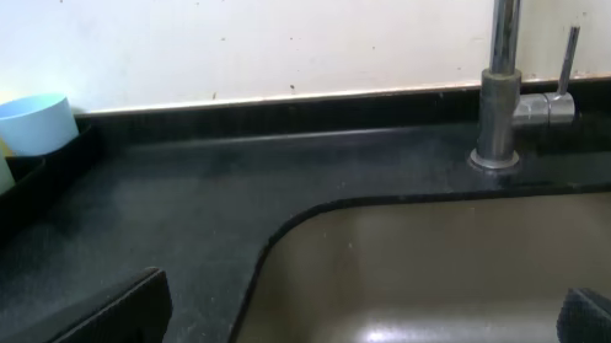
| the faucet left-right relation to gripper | right |
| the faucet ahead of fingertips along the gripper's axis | 29 centimeters |
